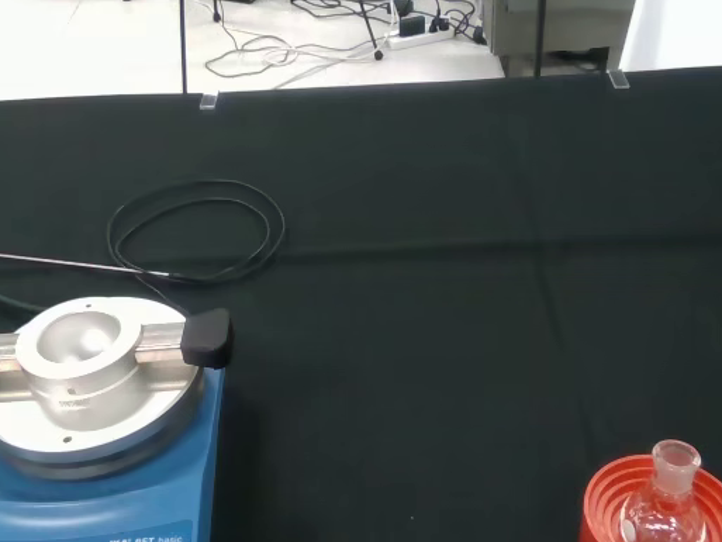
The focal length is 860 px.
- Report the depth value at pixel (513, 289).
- roughly 753 millimeters
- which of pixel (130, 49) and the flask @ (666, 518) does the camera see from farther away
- pixel (130, 49)
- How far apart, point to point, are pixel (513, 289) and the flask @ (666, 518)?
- roughly 288 millimeters
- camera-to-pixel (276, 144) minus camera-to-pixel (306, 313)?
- roughly 221 millimeters
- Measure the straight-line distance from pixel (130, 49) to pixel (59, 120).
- roughly 1870 millimeters
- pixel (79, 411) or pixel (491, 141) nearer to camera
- pixel (79, 411)
